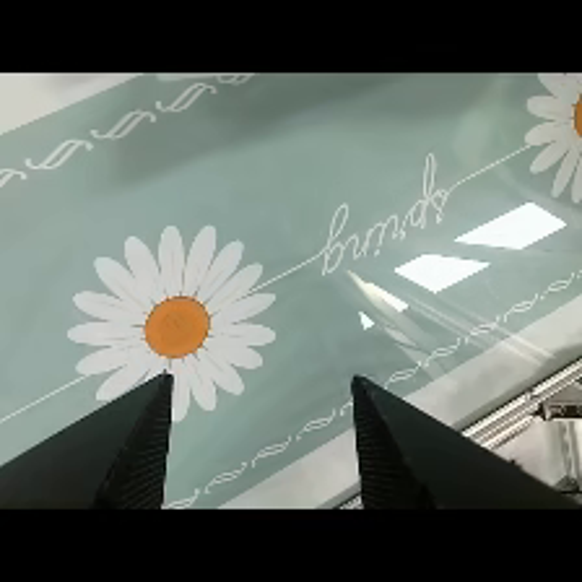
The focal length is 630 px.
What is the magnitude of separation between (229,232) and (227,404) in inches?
4.26

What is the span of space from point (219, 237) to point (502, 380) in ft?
0.841

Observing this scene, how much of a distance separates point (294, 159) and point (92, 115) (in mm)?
111

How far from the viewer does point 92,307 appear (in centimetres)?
33.2

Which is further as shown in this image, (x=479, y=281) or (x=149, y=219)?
(x=479, y=281)

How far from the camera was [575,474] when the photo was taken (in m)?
0.523

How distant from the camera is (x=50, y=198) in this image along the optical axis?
0.307 meters

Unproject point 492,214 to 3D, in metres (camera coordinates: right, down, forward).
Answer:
(0.147, -0.058, 0.414)

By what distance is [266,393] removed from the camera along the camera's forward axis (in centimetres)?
39.2

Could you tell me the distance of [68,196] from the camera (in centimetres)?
30.9

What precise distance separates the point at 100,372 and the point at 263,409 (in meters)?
0.107

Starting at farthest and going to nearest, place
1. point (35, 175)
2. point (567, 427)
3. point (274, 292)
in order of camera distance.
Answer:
point (567, 427) > point (274, 292) > point (35, 175)

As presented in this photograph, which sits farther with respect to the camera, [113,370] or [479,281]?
[479,281]

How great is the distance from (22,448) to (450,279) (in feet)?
0.934

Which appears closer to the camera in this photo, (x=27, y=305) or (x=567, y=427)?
(x=27, y=305)

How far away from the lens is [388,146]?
36.8cm

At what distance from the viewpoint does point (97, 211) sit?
0.317m

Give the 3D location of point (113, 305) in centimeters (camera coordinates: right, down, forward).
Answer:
(-8.5, 0.2, 33.6)

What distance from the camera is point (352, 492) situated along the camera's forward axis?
44.7cm

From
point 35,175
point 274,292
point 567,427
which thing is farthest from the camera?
point 567,427

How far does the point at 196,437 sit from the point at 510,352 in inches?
9.53

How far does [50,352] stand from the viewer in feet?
1.087

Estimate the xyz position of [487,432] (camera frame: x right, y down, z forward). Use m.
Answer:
(0.165, 0.100, 0.476)
